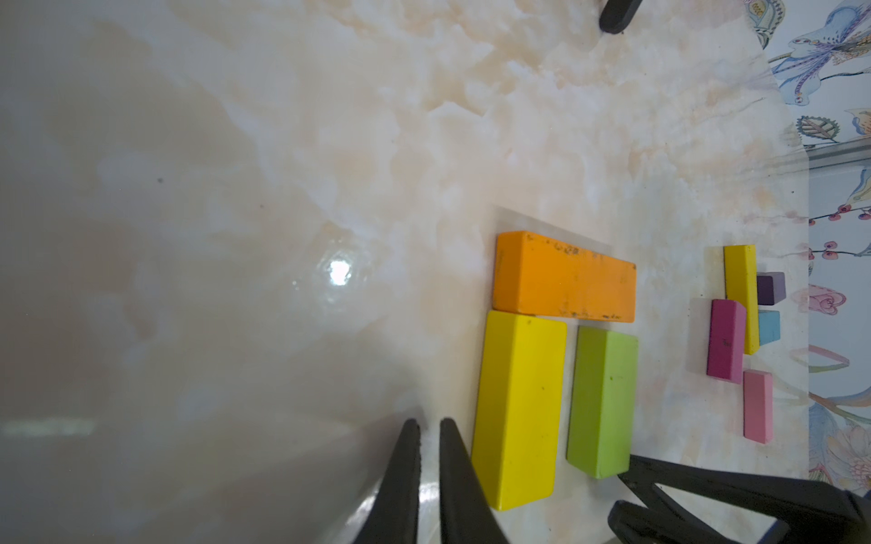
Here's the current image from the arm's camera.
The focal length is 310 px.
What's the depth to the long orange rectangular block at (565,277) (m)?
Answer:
0.122m
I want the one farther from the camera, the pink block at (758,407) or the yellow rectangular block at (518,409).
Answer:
the pink block
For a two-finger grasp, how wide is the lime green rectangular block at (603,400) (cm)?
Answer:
3.1cm
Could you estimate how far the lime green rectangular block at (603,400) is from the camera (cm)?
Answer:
13.5cm
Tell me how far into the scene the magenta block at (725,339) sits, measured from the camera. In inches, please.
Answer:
9.6in
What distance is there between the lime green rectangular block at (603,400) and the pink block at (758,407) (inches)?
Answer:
11.6in
